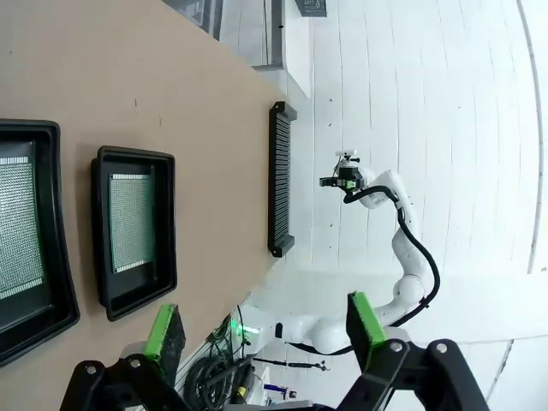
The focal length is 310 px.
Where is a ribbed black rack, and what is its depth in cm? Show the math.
Position in the image: (282, 113)
Endpoints: (280, 256), (283, 102)
Size in the image = √((283 − 280)² + (256 − 102)²) = 154 px
Real size ≈ 47.7 cm
Depth = focal length × real size ÷ size in the image = 310 × 47.7 ÷ 154 = 96.0 cm
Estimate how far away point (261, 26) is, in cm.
212.0
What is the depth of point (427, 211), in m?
1.91
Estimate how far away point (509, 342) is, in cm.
180.6
